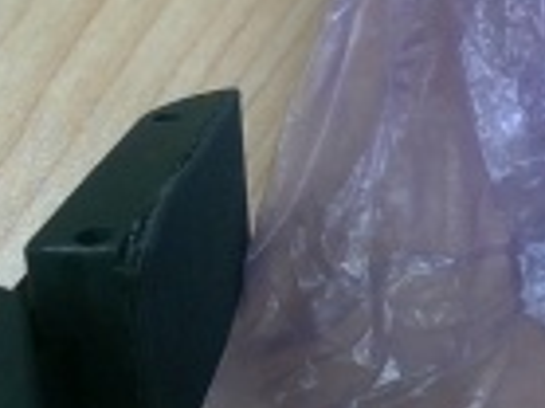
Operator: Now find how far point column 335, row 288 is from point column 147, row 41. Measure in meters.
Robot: 0.051 meters
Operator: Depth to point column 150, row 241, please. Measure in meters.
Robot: 0.073 meters
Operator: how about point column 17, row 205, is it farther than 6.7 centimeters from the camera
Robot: yes
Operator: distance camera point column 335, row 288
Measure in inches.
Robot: 3.9 inches
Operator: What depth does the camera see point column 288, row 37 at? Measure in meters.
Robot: 0.119 meters
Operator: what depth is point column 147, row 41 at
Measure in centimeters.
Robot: 12.8 centimeters
